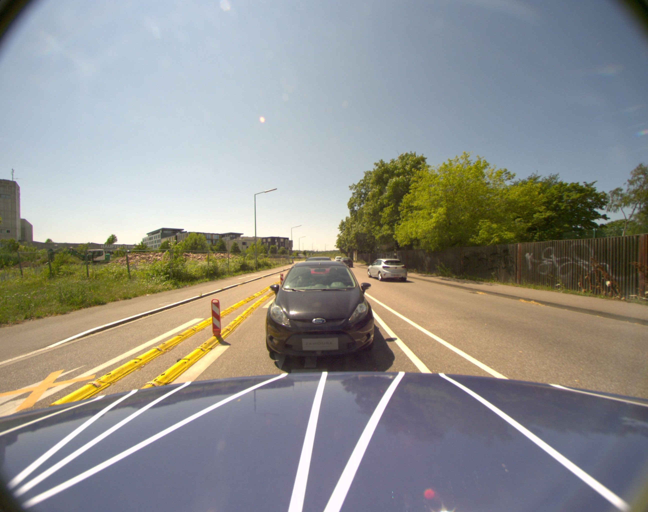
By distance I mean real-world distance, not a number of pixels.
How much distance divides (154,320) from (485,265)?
15.5 metres

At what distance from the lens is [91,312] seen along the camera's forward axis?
281 inches

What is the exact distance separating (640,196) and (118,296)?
82217 mm

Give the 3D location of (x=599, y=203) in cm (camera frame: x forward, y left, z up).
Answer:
(4351, -5239, 1045)

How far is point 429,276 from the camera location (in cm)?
1729

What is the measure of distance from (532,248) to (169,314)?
14.7m

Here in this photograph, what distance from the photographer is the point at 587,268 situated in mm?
8253

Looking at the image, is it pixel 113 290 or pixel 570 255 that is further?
pixel 113 290

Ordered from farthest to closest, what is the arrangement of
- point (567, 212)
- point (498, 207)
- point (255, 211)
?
1. point (567, 212)
2. point (255, 211)
3. point (498, 207)

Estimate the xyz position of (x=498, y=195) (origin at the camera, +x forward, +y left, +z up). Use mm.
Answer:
(13923, -10574, 3846)

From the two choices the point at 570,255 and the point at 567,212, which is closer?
the point at 570,255

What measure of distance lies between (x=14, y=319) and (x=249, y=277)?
1292 centimetres

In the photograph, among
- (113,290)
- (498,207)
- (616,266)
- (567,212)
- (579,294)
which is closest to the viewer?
(616,266)

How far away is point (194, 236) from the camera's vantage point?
64408 mm

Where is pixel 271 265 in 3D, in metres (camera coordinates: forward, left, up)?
(31.91, 7.59, -0.99)

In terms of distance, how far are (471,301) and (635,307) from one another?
416 cm

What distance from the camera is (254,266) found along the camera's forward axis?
25351 mm

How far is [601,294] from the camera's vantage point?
7835mm

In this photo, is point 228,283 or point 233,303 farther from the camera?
point 228,283

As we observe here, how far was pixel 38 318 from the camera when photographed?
234 inches

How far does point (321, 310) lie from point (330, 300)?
0.51 meters

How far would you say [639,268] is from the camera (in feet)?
21.9

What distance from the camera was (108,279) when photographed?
13.5 metres
